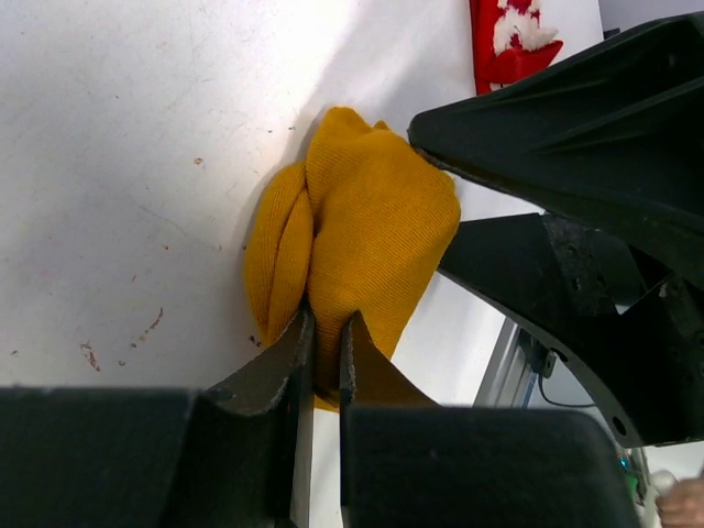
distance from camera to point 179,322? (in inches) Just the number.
5.1
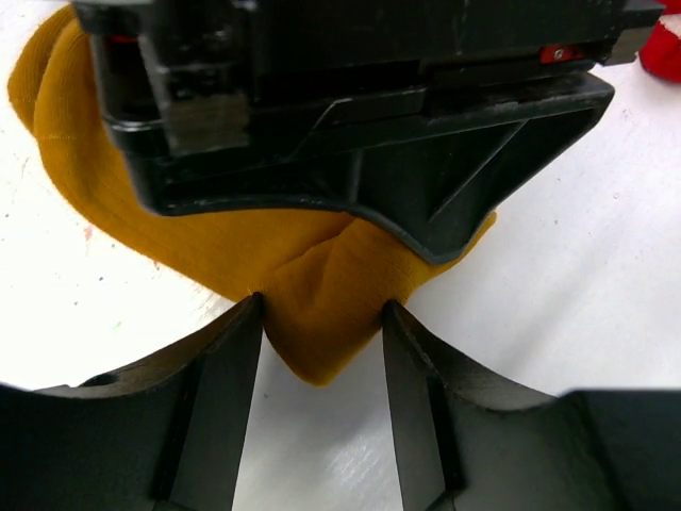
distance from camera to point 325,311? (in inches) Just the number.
5.6
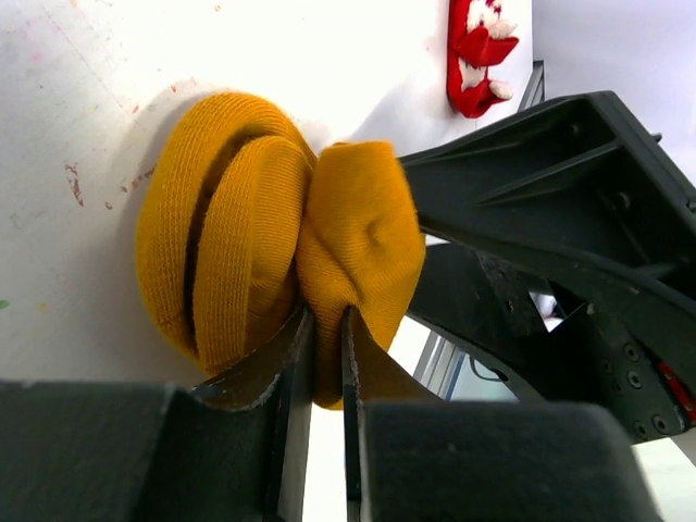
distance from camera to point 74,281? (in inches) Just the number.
3.7
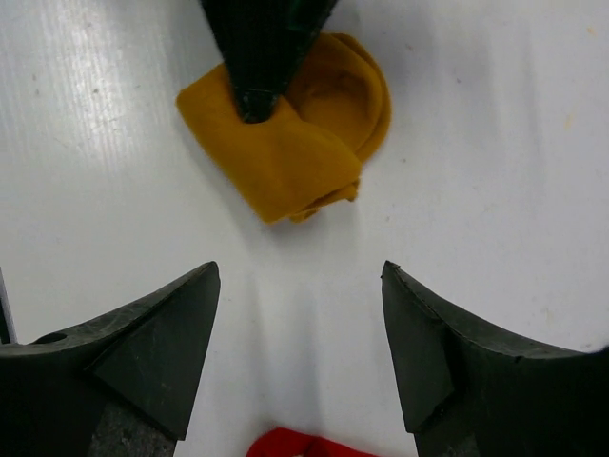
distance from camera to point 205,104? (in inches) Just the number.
7.4
